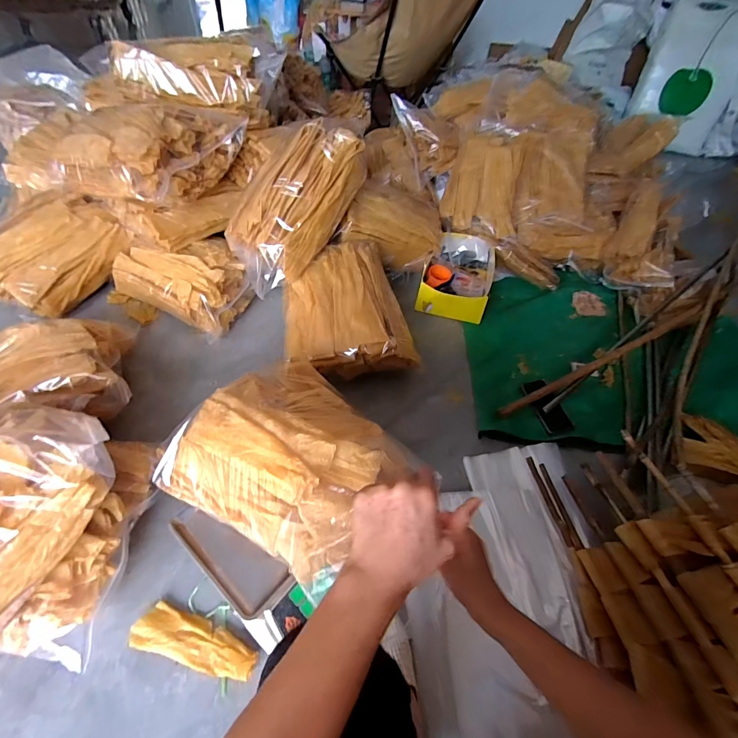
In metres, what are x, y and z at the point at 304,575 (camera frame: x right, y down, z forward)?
(-0.085, 0.273, 0.502)

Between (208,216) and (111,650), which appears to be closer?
(111,650)

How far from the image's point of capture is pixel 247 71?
3.472 ft

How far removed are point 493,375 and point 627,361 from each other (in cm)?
43.1

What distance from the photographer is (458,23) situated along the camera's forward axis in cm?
149.0

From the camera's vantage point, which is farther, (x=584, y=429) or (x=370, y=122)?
(x=370, y=122)

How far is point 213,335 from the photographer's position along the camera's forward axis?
107.0 cm

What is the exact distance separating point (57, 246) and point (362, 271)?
86.2 centimetres

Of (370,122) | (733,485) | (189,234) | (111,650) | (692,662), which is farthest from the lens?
(370,122)

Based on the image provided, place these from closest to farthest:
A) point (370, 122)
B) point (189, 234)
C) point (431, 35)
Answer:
point (189, 234), point (431, 35), point (370, 122)

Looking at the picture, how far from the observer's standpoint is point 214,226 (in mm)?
1147

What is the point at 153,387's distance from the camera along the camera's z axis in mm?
1018

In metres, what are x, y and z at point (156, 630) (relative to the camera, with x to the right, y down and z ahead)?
(-0.376, 0.463, 0.675)

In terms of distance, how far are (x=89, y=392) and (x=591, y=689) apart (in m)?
0.955

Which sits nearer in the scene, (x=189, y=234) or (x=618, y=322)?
(x=189, y=234)

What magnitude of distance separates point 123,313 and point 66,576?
31.41 inches

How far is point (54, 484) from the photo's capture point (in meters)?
0.596

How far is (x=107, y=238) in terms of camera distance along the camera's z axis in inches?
45.23

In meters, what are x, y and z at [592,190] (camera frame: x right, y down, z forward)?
(0.819, -0.654, 1.397)

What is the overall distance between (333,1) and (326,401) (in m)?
2.301

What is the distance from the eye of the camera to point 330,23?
6.583 feet

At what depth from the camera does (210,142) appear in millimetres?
1074

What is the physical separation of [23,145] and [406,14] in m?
1.356
